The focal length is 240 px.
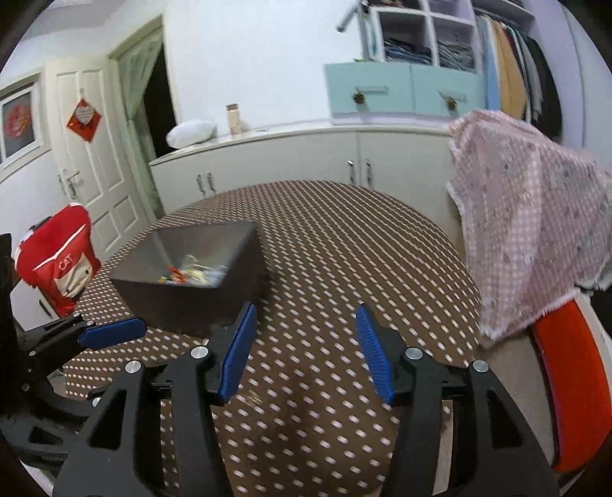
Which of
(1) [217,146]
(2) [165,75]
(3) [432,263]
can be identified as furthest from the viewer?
(2) [165,75]

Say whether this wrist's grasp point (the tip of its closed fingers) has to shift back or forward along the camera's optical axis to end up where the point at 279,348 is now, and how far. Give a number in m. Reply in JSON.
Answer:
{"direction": "forward", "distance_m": 0.048}

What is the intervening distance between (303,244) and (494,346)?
988 mm

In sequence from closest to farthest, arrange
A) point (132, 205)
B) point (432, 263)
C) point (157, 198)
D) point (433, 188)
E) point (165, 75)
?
point (432, 263), point (433, 188), point (165, 75), point (132, 205), point (157, 198)

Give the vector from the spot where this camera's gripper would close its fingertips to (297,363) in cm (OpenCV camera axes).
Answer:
(-0.7, 5.0, 3.6)

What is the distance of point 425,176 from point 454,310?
2.852 feet

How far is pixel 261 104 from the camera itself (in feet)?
4.07

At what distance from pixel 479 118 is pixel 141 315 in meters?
1.14

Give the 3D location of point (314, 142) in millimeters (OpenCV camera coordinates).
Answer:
(38, -439, 899)

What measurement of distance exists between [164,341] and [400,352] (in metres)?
0.21

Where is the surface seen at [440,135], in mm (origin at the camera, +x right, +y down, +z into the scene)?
(544, -456, 757)

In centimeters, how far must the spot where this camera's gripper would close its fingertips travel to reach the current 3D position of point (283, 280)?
11.8

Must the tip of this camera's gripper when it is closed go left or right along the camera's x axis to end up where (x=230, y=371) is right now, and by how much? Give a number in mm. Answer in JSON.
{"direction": "left", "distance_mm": 27}

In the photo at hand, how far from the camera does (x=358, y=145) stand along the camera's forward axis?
86.7 centimetres

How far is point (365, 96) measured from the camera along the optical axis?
2.696 feet

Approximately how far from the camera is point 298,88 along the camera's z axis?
45.17 inches

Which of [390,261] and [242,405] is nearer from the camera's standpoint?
[242,405]

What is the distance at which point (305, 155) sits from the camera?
0.94 meters

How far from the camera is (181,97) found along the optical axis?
1.27 metres

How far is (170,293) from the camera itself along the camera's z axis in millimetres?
156

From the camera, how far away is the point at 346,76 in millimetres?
781

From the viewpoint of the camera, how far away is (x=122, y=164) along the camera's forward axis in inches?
62.58

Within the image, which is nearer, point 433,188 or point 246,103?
point 433,188

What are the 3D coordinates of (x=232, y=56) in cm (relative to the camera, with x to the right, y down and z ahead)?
(-45.9, -121.4, 106.0)

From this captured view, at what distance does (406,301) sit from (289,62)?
143.1 cm

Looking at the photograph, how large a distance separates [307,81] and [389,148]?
2.301ft
